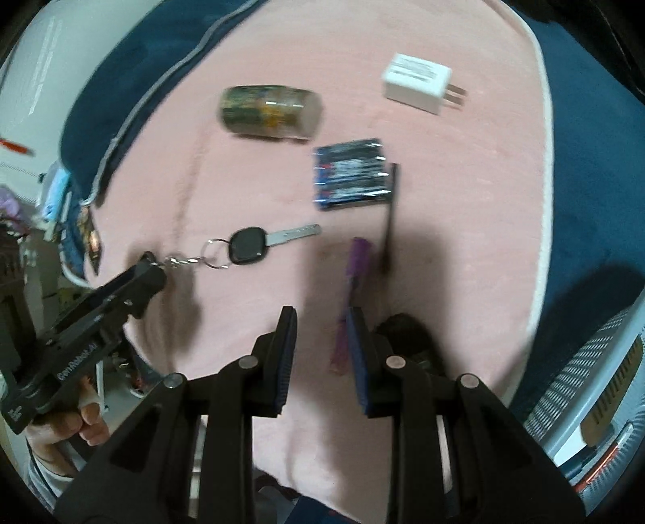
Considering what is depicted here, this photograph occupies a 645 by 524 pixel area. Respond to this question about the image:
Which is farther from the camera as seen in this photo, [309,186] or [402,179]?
[309,186]

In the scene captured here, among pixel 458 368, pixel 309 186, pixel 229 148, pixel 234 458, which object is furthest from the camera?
pixel 229 148

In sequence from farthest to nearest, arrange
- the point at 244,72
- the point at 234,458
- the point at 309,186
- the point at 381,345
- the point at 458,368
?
1. the point at 244,72
2. the point at 309,186
3. the point at 458,368
4. the point at 381,345
5. the point at 234,458

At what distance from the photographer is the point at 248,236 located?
169 mm

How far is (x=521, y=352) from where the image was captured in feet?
0.323

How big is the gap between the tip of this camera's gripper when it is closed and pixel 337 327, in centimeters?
1.8

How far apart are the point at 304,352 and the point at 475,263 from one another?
11.6 centimetres

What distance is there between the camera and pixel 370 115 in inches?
6.30

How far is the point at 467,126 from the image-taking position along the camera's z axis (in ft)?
0.431

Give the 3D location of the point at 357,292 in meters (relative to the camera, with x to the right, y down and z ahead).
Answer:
(0.023, 0.020, 0.143)

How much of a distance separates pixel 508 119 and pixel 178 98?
1.296ft

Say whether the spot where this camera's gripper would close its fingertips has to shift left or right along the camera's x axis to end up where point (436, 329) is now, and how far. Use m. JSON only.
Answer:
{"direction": "right", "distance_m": 0.064}

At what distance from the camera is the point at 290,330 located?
98mm

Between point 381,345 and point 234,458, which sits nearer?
point 234,458

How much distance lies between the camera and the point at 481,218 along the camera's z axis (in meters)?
0.122

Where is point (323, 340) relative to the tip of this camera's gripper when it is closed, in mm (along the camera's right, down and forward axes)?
(2, 14, 16)

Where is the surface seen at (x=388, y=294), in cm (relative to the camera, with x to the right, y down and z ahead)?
(4.0, 2.1, 13.6)

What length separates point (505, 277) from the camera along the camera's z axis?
11.1cm

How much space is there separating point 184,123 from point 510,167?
0.329m

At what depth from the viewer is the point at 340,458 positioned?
12.7 centimetres

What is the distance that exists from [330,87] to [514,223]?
6.97 inches

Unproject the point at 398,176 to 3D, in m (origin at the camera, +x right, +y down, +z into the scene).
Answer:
(0.050, -0.051, 0.144)

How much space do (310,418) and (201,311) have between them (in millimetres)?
117

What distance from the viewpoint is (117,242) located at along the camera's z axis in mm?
250

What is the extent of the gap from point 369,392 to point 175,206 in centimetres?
22.9

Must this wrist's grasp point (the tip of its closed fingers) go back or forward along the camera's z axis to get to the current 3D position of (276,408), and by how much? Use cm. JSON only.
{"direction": "back", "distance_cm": 6.6}
